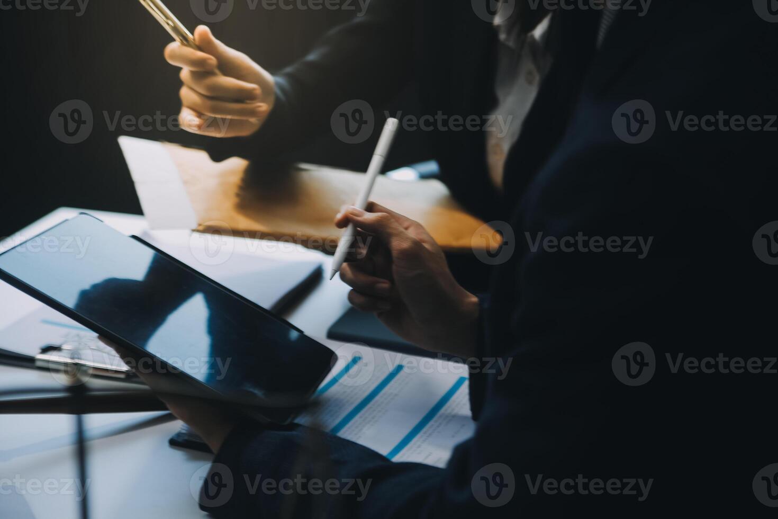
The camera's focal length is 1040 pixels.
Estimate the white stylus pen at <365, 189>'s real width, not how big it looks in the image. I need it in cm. 0.8 cm.
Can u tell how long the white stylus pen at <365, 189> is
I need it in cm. 15.5 cm.
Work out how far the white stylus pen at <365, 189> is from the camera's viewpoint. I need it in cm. 94.0 cm.
